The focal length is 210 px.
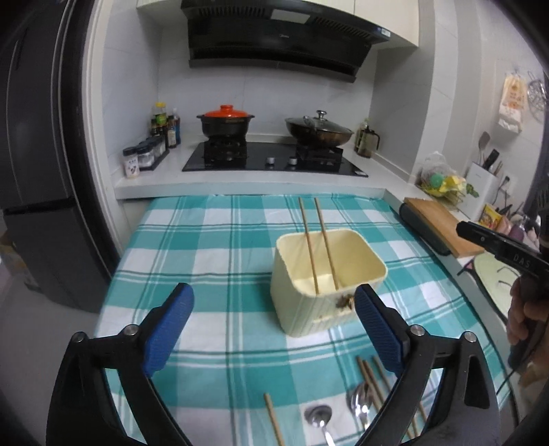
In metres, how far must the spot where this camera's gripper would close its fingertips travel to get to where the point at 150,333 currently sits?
0.081

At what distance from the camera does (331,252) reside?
379 millimetres

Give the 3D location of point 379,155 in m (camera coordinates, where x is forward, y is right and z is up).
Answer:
(1.054, 0.609, 0.410)

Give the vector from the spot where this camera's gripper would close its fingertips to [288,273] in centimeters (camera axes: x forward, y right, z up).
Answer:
(14.6, 2.1, -2.6)

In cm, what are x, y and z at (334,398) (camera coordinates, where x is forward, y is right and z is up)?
(22.9, 9.2, -25.4)

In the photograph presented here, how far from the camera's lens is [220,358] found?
27.5cm

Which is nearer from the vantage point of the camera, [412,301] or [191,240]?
[412,301]

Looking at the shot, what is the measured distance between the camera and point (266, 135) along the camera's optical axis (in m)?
1.113

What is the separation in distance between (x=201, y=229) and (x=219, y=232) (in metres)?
0.050

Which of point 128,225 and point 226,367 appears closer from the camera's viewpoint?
point 226,367

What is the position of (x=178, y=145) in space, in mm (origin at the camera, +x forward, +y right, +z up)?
(983, -499, 433)

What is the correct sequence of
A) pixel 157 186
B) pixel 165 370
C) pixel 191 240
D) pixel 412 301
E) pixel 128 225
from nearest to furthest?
pixel 165 370 → pixel 412 301 → pixel 191 240 → pixel 157 186 → pixel 128 225

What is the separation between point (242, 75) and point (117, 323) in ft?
3.776

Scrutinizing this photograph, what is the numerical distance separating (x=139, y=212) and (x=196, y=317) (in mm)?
521

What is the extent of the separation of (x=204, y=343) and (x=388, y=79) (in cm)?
138.0

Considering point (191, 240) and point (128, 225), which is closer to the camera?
point (191, 240)

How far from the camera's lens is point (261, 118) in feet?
3.467

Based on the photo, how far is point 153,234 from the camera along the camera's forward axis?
1.609 ft

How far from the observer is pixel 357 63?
0.782m

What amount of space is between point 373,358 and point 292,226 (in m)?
0.386

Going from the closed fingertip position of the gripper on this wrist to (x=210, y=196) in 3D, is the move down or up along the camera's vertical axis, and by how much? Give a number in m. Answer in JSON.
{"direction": "up", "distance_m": 0.133}

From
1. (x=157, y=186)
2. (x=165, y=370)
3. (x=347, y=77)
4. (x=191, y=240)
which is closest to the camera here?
(x=165, y=370)

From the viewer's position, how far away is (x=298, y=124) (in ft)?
2.585

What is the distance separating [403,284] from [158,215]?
682 millimetres

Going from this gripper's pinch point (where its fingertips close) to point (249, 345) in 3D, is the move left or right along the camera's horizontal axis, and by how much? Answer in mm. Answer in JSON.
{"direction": "left", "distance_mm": 37}

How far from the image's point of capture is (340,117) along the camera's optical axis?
1.101 metres

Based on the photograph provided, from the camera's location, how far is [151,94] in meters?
0.768
